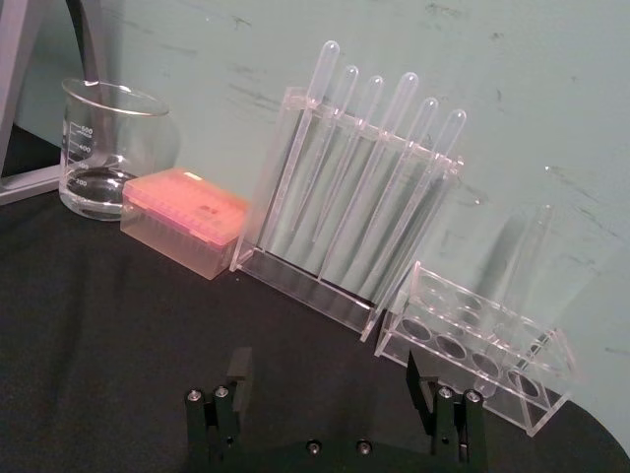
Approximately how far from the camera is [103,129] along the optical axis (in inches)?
13.69

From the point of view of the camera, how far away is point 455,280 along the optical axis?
39.9 centimetres

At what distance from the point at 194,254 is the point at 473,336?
287mm

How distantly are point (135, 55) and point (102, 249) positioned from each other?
0.222 metres

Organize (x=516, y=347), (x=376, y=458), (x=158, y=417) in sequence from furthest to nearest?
(x=516, y=347), (x=158, y=417), (x=376, y=458)

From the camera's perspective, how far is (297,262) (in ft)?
1.462

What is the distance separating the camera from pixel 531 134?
332 mm

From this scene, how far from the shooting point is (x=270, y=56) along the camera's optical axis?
0.378m

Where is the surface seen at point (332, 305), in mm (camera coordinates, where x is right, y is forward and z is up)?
(20, 402, -72)

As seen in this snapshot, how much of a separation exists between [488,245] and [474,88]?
0.485 ft

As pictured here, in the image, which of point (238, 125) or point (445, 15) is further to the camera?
point (238, 125)

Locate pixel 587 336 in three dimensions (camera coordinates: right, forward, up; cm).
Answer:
(27.1, 37.8, -9.8)

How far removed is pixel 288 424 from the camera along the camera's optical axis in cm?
26.6

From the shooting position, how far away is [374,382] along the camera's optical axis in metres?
0.328

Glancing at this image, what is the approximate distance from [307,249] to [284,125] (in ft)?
0.448

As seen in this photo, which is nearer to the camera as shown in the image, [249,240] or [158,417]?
[158,417]

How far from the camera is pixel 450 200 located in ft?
1.228

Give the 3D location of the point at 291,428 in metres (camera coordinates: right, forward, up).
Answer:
(-0.014, 0.264, -0.131)

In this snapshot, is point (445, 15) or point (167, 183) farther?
point (167, 183)

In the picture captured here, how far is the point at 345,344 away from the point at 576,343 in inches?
9.26

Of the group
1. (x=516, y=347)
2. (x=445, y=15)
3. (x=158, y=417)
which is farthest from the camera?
(x=516, y=347)

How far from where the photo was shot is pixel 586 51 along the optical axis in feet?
0.986

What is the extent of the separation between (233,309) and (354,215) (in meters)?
0.155
